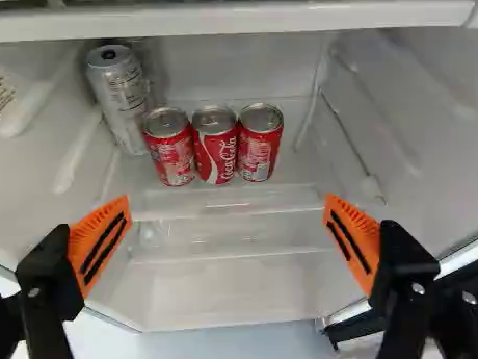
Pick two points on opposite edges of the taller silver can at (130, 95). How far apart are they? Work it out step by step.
Actual span ≈ 6.5 cm
Opposite edges: (102, 108), (149, 88)
Apparent span = √((149 − 102)² + (108 − 88)²) = 51 px
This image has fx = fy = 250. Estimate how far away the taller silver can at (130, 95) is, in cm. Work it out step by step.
Depth = focal length × actual span / apparent span = 250 × 6.5 / 51 = 31.9 cm
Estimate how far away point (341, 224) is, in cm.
15.4
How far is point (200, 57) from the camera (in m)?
0.467
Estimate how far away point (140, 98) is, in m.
0.333
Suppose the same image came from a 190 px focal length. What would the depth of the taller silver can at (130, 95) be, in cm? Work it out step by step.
Depth = focal length × actual span / apparent span = 190 × 6.5 / 51 = 24.2 cm
